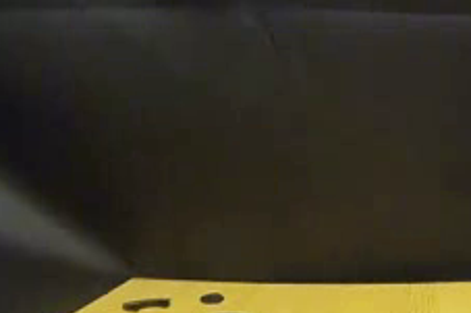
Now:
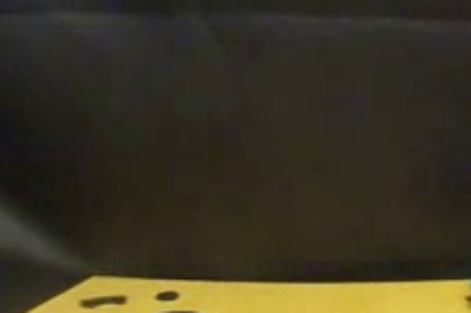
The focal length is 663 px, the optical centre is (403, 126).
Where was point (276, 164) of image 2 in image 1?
[327, 163]
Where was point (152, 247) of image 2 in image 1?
[196, 249]
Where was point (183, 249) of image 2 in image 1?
[229, 251]
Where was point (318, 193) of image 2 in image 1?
[369, 192]
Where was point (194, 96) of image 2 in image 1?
[242, 93]
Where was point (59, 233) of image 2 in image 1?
[99, 234]
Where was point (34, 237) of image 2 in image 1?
[72, 238]
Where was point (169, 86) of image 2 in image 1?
[217, 82]
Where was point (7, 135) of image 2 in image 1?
[46, 133]
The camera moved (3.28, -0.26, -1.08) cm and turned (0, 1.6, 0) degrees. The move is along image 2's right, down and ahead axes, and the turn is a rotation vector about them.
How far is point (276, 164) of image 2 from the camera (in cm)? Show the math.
Same point in image 1: (327, 163)
Lens distortion: too large to triangulate
Depth ≈ 63.3 cm
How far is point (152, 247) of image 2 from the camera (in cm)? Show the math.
Same point in image 1: (196, 249)
Lens distortion: too large to triangulate
Depth ≈ 64.6 cm
